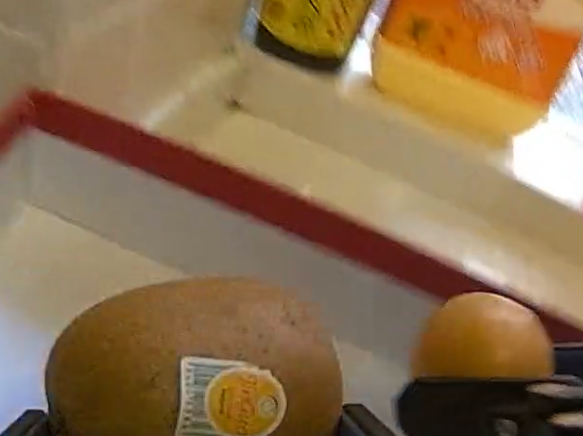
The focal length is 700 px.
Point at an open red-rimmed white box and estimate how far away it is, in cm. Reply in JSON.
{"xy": [192, 169], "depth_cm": 27.5}
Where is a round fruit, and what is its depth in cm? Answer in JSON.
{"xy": [480, 339], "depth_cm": 18.0}
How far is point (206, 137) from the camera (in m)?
0.490
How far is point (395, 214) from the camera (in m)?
0.475
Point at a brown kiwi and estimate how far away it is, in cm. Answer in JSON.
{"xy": [192, 405], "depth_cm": 12.3}
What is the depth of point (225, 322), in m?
0.131
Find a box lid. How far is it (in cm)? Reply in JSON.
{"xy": [92, 222], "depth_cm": 31.5}
